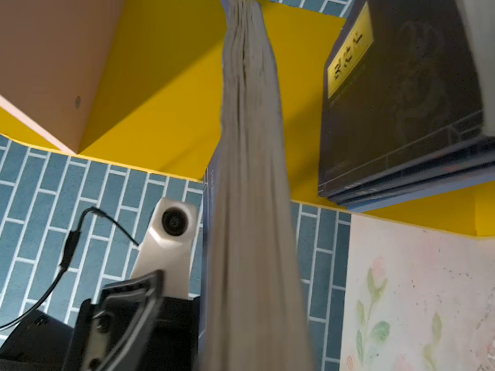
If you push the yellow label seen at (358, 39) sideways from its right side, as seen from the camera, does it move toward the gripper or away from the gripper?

toward the gripper

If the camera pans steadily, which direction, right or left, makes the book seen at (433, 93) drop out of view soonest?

left

